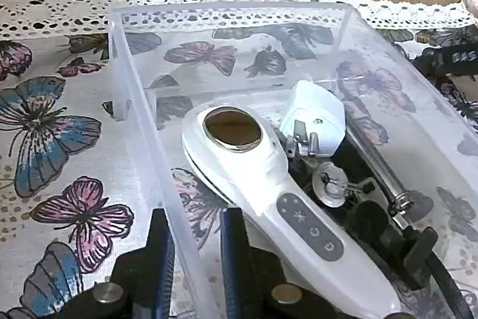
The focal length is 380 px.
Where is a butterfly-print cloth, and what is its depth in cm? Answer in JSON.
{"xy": [28, 158], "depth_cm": 21.5}
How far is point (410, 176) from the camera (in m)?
0.229
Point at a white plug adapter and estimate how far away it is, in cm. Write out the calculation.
Pixel: (314, 113)
Edges: (286, 111), (345, 134)
Apparent size = sqrt((345 - 286)**2 + (134 - 111)**2) = 63 px
Actual size ~ 3.7 cm
Depth = focal length * actual size / apparent size = 380 * 3.7 / 63 = 22.3 cm
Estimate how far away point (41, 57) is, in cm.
26.9
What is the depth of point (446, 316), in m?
0.155
